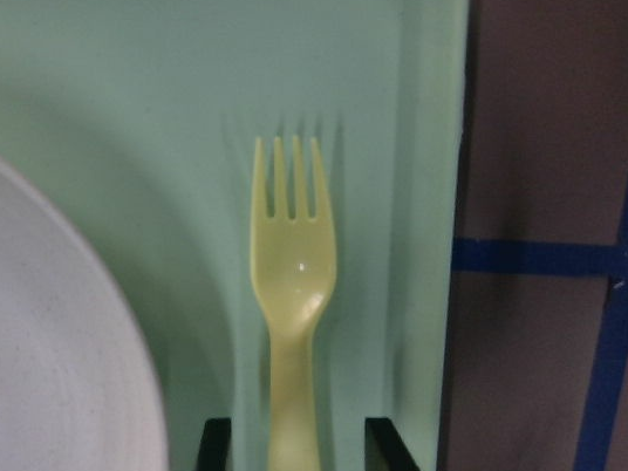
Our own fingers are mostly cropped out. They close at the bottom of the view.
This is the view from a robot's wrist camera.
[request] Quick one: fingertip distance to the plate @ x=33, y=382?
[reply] My estimate: 88 mm.
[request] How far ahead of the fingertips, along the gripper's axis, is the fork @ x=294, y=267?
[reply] 11 mm or so.
